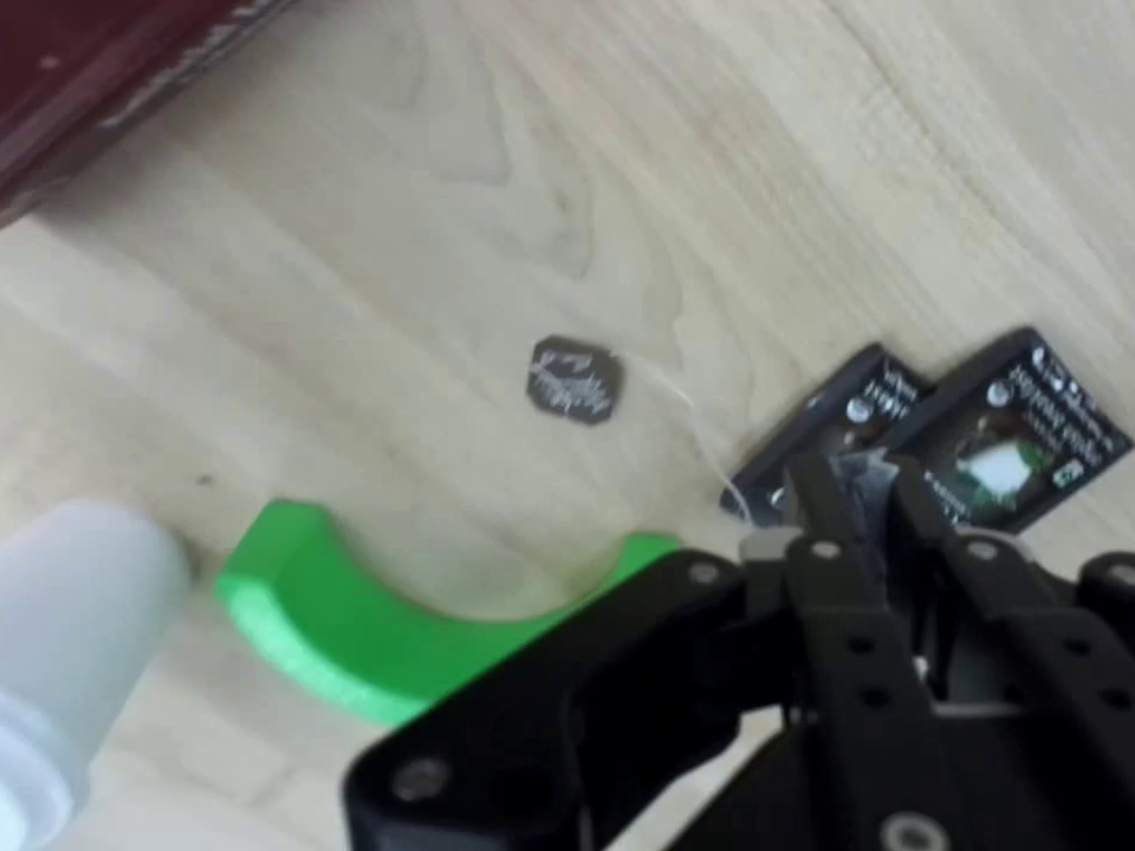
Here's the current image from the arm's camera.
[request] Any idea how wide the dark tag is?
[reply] 2.9 cm
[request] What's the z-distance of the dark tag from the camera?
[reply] 26.4 cm
